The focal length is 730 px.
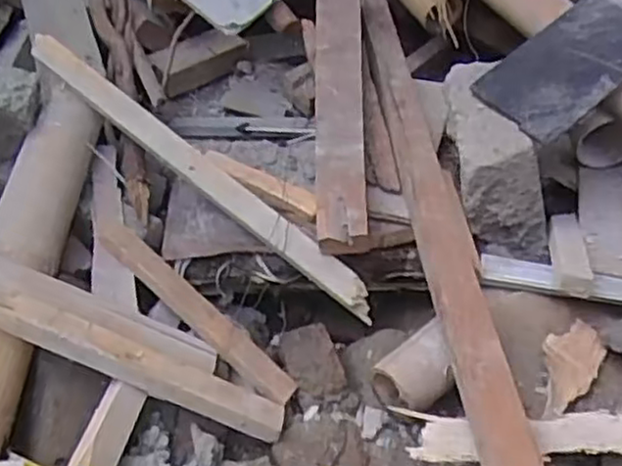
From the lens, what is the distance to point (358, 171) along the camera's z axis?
0.775 meters

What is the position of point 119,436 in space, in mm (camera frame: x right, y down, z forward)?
(-162, 172, 638)

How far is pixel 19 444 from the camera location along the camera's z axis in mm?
644

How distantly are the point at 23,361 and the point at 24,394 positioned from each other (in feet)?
0.095

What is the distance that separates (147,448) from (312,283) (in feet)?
0.760

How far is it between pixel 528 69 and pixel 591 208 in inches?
6.82

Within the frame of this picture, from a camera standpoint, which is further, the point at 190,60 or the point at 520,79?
the point at 190,60

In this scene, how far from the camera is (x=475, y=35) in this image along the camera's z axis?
41.55 inches

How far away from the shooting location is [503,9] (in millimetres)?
933

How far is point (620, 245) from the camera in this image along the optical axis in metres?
0.774

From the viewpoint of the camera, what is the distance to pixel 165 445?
687 mm

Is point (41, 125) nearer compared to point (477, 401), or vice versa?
point (477, 401)

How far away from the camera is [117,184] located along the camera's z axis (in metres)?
0.823

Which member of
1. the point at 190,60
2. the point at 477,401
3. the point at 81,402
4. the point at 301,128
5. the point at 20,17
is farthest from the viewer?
the point at 20,17

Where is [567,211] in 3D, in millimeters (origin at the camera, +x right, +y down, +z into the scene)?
(293, -24, 829)

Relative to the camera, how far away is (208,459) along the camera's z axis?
689 mm

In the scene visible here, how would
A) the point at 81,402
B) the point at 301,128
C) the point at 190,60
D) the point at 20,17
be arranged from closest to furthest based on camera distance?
the point at 81,402, the point at 301,128, the point at 190,60, the point at 20,17

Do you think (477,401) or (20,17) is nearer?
(477,401)

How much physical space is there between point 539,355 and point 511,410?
11.8 cm

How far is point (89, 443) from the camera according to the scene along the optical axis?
60.6 cm

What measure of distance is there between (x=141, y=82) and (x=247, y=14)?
162mm

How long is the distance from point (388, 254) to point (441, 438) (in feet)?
0.697

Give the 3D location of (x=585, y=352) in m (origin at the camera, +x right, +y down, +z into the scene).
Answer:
(0.265, 0.115, 0.709)
